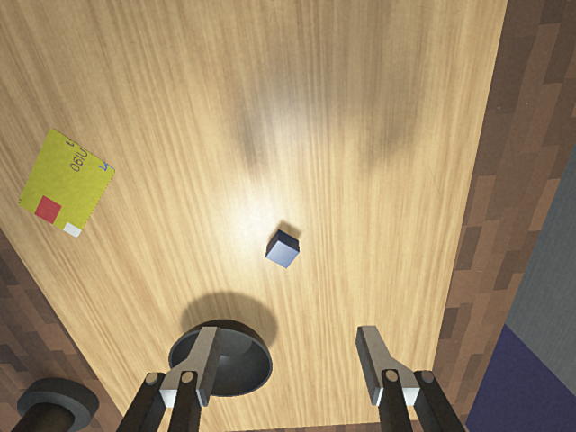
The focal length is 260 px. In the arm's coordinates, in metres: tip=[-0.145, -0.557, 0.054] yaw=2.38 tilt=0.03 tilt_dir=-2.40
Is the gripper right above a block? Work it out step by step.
Block: pixel (283, 248)
Where the gripper would land: (288, 231)
Offset right in the image ≈ -0.004 m
Offset up in the image ≈ -0.006 m
Image right, in the arm's axes = (cos(yaw), sin(yaw)) = (cos(2.38), sin(2.38)) = (-0.724, 0.690)
Image up, in the arm's axes = (-sin(yaw), cos(yaw)) = (-0.690, -0.724)
Move = offset right × image right + offset up × image up = -0.004 × (-0.724, 0.690) + (-0.006) × (-0.690, -0.724) = (0.007, 0.002) m
New position = tip + move = (-0.145, -0.557) + (0.007, 0.002) = (-0.138, -0.555) m
Distance to move = √(0.007² + 0.002²) = 0.007 m
Lined up (within 0.02 m)? 0.007 < 0.02, so yes
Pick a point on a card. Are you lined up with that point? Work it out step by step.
Card: pixel (65, 184)
Where the gripper would land: (288, 231)
Offset right in the image ≈ -0.192 m
Offset up in the image ≈ 0.049 m
Image right, in the arm's axes = (cos(yaw), sin(yaw)) = (cos(2.38), sin(2.38)) = (-0.724, 0.690)
Image up, in the arm's axes = (-sin(yaw), cos(yaw)) = (-0.690, -0.724)
Move = offset right × image right + offset up × image up = -0.192 × (-0.724, 0.690) + 0.049 × (-0.690, -0.724) = (0.105, -0.168) m
New position = tip + move = (-0.145, -0.557) + (0.105, -0.168) = (-0.040, -0.725) m
Distance to move = √(0.105² + (-0.168)²) = 0.198 m
Lined up (within 0.02 m)? 0.198 ≥ 0.02, so no
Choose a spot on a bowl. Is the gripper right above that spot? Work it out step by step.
Bowl: pixel (235, 360)
Where the gripper would land: (288, 231)
Offset right in the image ≈ -0.066 m
Offset up in the image ≈ -0.170 m
Image right, in the arm's axes = (cos(yaw), sin(yaw)) = (cos(2.38), sin(2.38)) = (-0.724, 0.690)
Image up, in the arm's axes = (-sin(yaw), cos(yaw)) = (-0.690, -0.724)
Move = offset right × image right + offset up × image up = -0.066 × (-0.724, 0.690) + (-0.170) × (-0.690, -0.724) = (0.165, 0.078) m
New position = tip + move = (-0.145, -0.557) + (0.165, 0.078) = (0.020, -0.479) m
Distance to move = √(0.165² + 0.078²) = 0.183 m
Lined up (within 0.02 m)? 0.183 ≥ 0.02, so no
